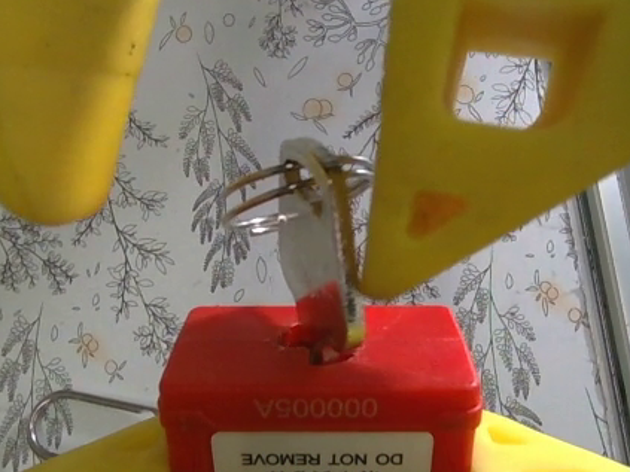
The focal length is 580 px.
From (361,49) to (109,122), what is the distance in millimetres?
217

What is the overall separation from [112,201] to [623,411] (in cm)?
24.0

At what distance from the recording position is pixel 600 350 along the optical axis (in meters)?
0.243

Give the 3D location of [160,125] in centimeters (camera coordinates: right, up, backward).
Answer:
(-7.3, 5.2, -27.1)

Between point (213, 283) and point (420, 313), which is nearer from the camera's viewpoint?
point (420, 313)

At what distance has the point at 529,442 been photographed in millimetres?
79

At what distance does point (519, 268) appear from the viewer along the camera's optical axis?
9.87 inches

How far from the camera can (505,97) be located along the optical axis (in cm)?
26.2

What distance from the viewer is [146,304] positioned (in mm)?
259

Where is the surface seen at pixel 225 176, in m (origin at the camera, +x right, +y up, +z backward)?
(-0.041, 0.027, -0.265)

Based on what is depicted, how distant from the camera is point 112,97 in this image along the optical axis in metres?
0.070

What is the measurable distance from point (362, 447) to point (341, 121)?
0.695 feet

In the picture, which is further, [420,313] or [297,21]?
[297,21]

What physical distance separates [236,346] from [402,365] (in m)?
0.021

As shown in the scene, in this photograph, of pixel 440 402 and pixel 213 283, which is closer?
pixel 440 402

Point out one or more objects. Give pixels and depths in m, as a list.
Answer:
- key [313,268]: 0.074 m

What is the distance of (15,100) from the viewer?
0.063m

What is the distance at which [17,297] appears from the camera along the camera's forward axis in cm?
26.3
